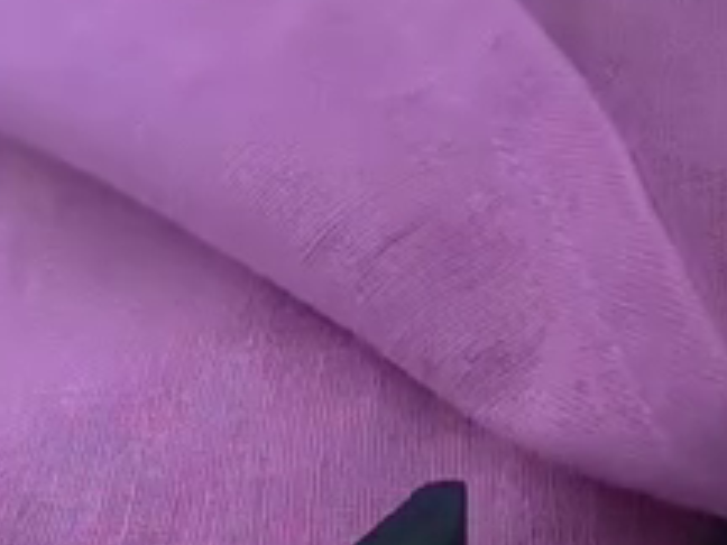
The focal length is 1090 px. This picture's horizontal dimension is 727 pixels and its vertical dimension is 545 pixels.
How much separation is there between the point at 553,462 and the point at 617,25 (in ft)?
0.214

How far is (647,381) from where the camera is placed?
0.324 ft

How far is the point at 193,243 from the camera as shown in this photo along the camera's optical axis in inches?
5.83

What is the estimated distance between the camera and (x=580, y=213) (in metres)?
0.111

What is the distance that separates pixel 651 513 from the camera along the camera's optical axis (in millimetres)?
105

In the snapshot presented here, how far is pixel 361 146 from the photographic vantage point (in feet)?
0.419

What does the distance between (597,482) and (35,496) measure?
67 millimetres

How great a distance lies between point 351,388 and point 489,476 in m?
0.021

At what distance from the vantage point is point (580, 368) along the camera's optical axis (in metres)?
0.104

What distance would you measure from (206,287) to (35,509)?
0.112ft

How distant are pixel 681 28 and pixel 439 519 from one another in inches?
3.07

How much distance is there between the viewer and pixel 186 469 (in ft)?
0.415

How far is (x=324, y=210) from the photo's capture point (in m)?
0.126

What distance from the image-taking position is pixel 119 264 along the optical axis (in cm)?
15.1

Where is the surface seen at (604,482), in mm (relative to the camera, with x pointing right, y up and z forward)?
(25, -22, 108)

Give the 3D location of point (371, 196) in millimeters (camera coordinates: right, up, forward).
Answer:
(1, 8, 124)

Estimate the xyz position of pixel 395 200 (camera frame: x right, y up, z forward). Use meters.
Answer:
(0.004, 0.008, 0.123)

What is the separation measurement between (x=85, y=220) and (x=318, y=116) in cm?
4.4
